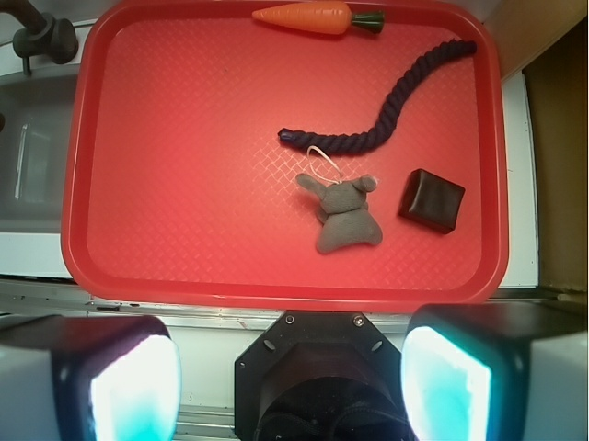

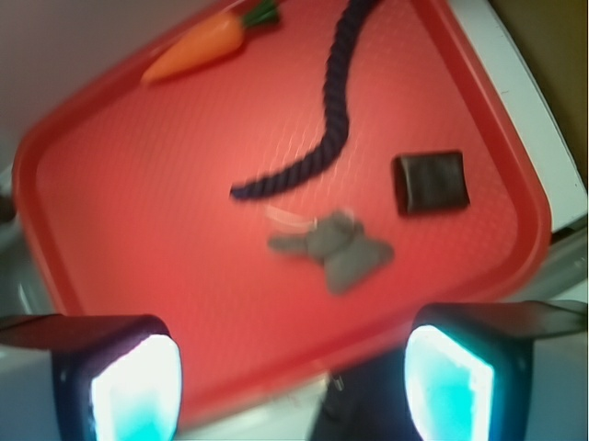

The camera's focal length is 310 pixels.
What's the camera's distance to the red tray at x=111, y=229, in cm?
27.2 cm

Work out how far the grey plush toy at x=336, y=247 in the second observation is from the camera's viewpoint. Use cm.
21.7 cm

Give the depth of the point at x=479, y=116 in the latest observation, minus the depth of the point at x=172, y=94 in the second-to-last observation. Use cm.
-7.6 cm

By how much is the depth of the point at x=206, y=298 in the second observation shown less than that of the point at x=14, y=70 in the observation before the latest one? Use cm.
4.9 cm

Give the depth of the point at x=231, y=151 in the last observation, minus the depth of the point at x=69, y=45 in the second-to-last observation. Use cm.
-4.7 cm

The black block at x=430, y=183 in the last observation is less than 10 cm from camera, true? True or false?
False

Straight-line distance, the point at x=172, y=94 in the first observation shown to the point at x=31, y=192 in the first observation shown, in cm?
18.1 cm

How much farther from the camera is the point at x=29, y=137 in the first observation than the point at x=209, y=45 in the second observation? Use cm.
7.0 cm

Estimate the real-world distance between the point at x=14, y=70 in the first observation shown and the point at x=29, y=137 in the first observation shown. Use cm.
9.1 cm

